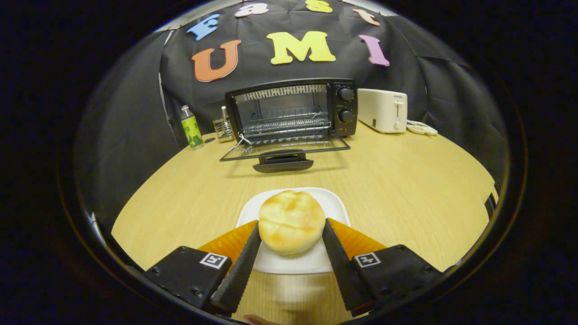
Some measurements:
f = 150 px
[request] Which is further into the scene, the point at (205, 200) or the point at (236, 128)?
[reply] The point at (236, 128)
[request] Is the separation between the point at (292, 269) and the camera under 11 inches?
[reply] Yep
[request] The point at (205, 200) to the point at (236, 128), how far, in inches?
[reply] ~9.0 inches
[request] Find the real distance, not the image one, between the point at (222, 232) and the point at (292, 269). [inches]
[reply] ~4.3 inches
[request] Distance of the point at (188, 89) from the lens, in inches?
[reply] ~22.7 inches
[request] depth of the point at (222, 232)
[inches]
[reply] ~6.7 inches
